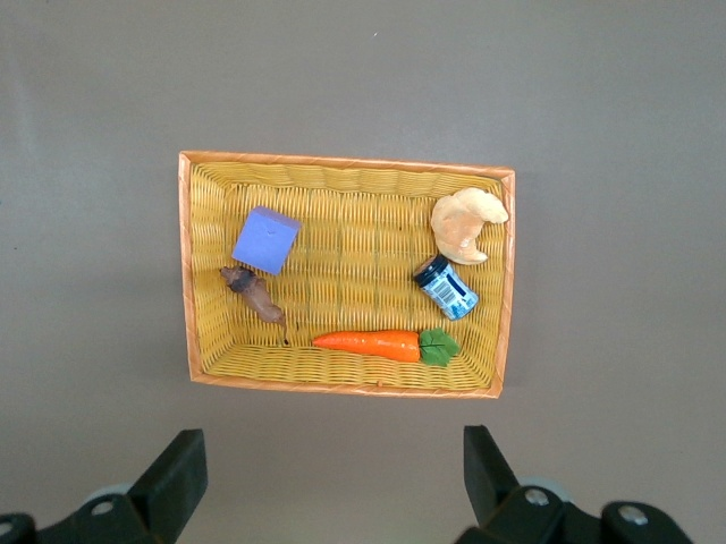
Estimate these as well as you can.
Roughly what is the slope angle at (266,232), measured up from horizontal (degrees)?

4

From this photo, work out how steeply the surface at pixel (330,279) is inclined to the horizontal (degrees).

1

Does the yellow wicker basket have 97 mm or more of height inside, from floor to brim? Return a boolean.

false

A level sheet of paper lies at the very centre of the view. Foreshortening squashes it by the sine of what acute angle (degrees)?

82

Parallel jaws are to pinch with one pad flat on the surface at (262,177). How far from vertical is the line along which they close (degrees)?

65

